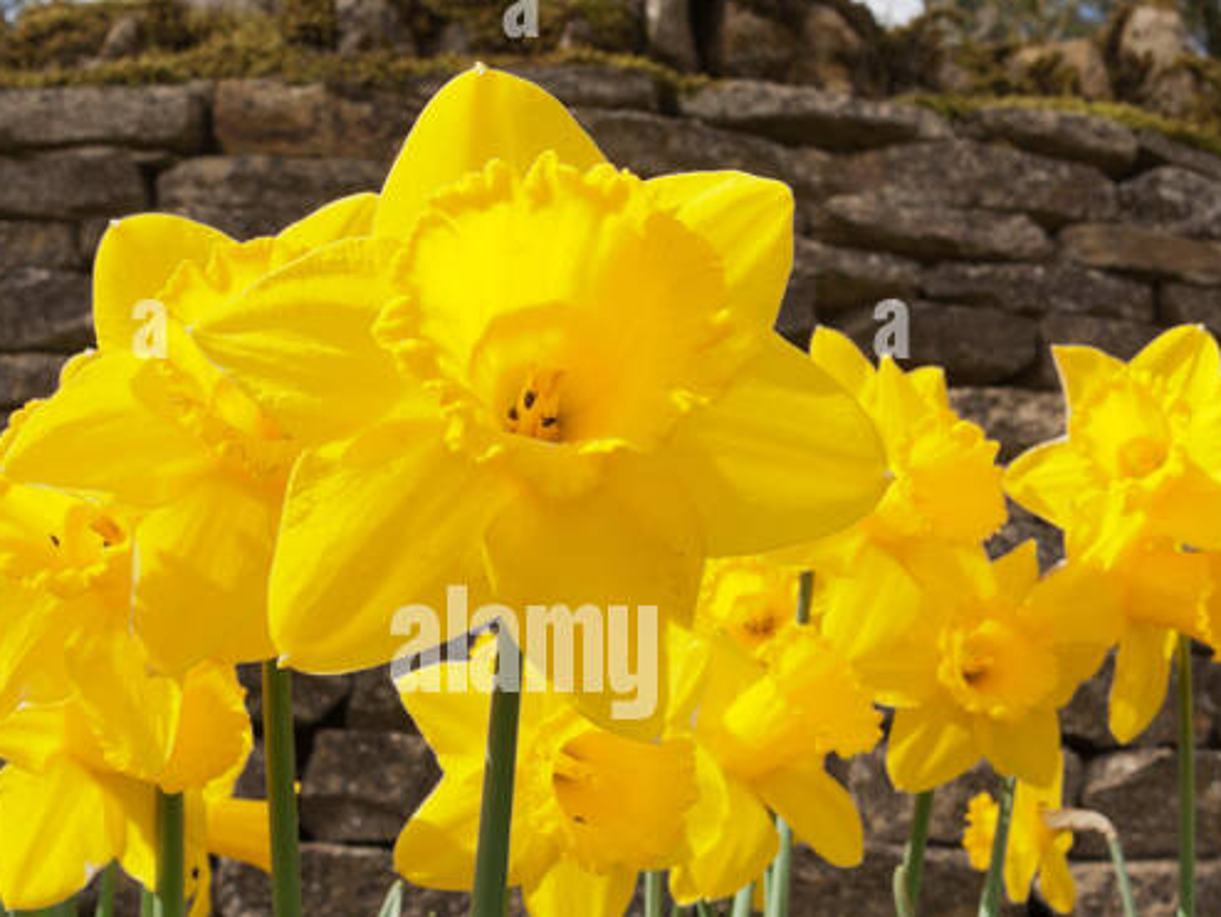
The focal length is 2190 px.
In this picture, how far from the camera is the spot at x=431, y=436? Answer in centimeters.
The spot at x=431, y=436 sits about 37.2 cm away.
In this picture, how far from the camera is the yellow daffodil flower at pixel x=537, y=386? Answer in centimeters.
The yellow daffodil flower at pixel x=537, y=386 sits about 37.5 cm away.
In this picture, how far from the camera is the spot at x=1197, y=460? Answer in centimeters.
The spot at x=1197, y=460 sits about 55.6 cm away.
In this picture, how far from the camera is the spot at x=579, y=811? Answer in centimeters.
The spot at x=579, y=811 sits about 47.5 cm away.
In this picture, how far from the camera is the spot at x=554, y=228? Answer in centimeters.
The spot at x=554, y=228 sits about 37.6 cm away.
